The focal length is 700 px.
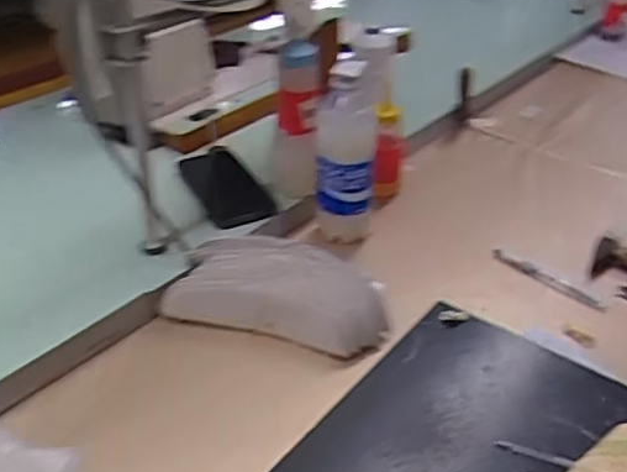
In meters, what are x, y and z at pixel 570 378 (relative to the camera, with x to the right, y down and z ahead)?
(0.222, 0.123, 0.603)

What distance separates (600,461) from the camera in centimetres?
53.3

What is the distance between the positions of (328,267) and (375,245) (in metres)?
0.143

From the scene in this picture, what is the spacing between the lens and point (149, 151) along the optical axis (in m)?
0.929

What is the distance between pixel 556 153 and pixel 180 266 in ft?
1.911

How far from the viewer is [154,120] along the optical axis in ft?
3.107

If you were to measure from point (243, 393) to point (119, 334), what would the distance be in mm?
137

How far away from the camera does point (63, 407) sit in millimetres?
612

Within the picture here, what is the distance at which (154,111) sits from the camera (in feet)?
3.131

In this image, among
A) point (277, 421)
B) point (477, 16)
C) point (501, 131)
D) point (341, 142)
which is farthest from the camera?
point (477, 16)

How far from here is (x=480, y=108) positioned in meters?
1.092

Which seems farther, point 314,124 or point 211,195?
point 211,195

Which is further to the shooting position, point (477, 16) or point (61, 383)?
point (477, 16)

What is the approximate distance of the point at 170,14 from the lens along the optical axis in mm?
662

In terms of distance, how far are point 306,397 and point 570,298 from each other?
1.008ft

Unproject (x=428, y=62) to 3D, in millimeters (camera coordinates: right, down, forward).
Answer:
(225, -338, 1369)

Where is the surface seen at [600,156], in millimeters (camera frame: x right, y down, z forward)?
(410, -114, 1001)

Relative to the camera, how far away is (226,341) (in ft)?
2.238

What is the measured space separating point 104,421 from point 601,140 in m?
0.795

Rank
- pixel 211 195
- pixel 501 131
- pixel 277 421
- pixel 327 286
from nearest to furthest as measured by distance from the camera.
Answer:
pixel 277 421 → pixel 327 286 → pixel 211 195 → pixel 501 131

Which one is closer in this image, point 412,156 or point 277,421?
point 277,421

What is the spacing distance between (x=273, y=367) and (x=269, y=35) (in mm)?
748

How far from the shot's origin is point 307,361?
0.656m
